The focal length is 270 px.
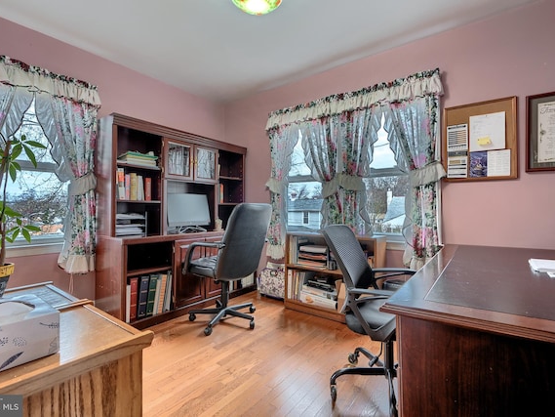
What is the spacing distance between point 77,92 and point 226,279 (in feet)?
6.99

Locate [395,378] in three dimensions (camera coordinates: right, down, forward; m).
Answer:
(0.73, 1.05, 1.72)

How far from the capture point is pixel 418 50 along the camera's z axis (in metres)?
2.50

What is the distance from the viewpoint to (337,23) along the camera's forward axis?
2.25 m

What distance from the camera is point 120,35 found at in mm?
2316

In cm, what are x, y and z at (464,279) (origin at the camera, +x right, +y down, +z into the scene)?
(77, 29, 117)

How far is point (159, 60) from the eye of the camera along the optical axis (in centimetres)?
271

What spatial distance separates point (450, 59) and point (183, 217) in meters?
2.89

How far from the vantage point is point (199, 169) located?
3.06 meters

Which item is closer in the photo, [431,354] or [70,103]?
[431,354]

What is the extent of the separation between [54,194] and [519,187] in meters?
3.83

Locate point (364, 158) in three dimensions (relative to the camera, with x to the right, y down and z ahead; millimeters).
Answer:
(844, -489, 2717)

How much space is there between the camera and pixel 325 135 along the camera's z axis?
294cm

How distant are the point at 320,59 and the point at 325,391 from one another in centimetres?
284

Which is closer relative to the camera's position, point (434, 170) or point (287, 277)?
point (434, 170)

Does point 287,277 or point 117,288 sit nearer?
point 117,288

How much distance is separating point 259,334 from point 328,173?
1.69 meters

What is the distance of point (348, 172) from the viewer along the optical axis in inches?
109

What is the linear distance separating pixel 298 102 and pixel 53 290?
291cm

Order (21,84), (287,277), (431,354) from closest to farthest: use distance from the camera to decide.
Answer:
(431,354) → (21,84) → (287,277)

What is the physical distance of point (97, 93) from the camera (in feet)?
8.25

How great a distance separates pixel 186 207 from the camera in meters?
3.04

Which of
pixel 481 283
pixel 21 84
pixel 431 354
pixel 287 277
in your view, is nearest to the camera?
pixel 431 354
